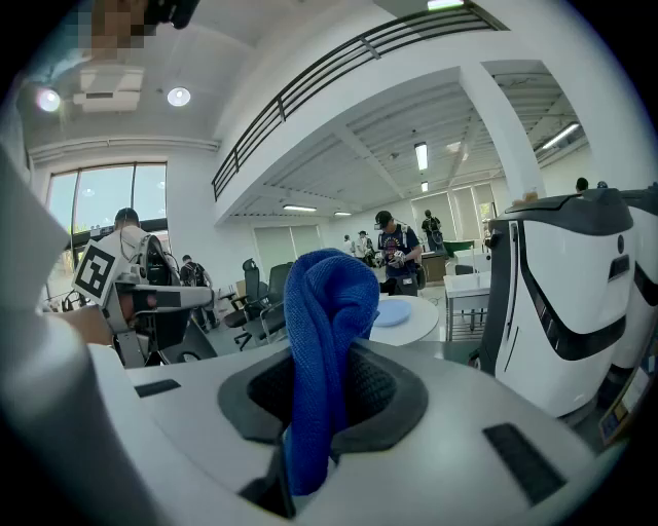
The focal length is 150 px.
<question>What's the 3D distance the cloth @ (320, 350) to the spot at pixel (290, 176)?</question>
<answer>~10.9 ft</answer>
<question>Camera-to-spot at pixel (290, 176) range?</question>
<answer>~9.3 ft</answer>
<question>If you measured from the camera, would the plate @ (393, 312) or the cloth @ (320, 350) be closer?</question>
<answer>The cloth</answer>
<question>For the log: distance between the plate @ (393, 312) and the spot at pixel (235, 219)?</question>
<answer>~16.0 ft</answer>
